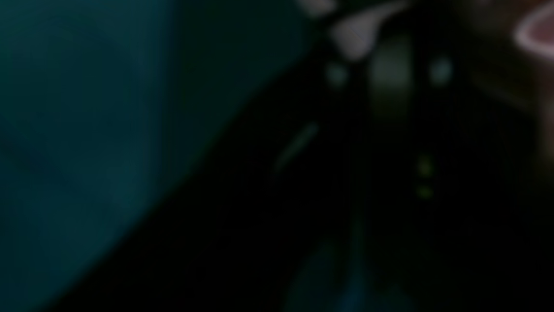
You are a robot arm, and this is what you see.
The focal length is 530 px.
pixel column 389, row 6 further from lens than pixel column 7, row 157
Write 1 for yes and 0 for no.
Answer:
0
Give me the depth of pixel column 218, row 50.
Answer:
Approximately 0.119 meters.
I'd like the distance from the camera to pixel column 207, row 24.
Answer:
Approximately 0.118 meters.
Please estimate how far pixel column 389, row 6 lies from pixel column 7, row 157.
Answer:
Approximately 0.089 meters.
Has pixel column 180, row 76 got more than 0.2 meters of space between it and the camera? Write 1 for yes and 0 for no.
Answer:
0
